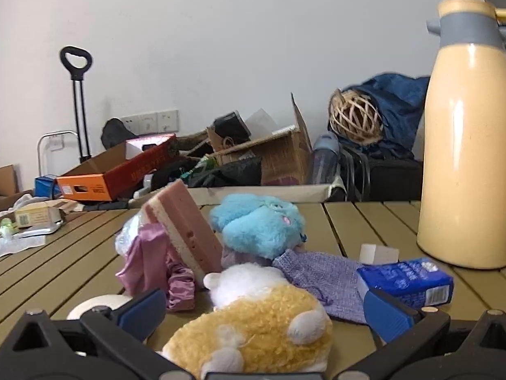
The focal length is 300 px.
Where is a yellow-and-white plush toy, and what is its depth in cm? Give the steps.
Position in the image: (261, 328)
Endpoints: (183, 325), (327, 314)
Size in the image = sqrt((327 - 183)^2 + (325 - 314)^2) = 144 px
True size: about 7.9 cm
Depth = focal length * true size / size in the image = 300 * 7.9 / 144 = 16.5 cm
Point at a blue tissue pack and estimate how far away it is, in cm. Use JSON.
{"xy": [406, 281], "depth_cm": 22.0}
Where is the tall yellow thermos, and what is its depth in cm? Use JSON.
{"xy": [473, 169], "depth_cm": 25.8}
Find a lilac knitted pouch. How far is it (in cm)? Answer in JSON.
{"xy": [320, 277], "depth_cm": 26.9}
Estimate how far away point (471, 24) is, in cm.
22.7
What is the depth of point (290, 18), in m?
0.973
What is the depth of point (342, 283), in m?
0.274
